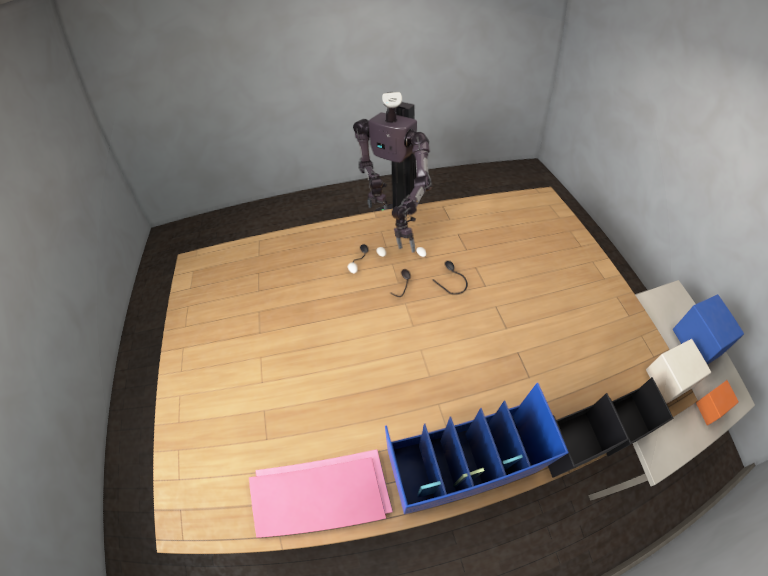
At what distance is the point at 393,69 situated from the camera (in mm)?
2957

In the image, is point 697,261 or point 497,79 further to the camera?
point 497,79

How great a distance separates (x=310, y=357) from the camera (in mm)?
1676

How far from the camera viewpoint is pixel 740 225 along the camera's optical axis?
1.634 metres

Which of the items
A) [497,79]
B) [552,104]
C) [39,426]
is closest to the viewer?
[39,426]

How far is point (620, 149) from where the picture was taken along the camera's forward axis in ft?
8.811

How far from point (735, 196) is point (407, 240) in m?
2.353

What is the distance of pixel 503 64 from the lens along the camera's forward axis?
3.074 metres

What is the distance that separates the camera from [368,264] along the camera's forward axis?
6.673ft

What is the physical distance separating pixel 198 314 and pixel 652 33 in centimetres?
379.9

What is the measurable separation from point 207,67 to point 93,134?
4.114ft

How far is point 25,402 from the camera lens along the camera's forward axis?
4.409ft

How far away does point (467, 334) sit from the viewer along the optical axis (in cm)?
172.3

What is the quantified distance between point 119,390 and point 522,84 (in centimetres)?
475.8

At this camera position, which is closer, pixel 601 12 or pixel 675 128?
pixel 675 128

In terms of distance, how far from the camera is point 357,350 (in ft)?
5.556

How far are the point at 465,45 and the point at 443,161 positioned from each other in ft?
4.419

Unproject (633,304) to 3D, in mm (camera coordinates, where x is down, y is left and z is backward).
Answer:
(95, -1443, -1778)

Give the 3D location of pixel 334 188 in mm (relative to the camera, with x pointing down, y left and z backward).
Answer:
(-1053, 524, -3754)

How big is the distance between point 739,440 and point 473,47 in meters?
4.146

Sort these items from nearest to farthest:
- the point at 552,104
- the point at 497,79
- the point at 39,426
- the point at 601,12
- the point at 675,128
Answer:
the point at 39,426 → the point at 675,128 → the point at 601,12 → the point at 497,79 → the point at 552,104

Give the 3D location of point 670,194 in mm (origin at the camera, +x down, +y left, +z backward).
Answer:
(-753, -2308, -2250)

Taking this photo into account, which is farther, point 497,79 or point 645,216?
point 497,79
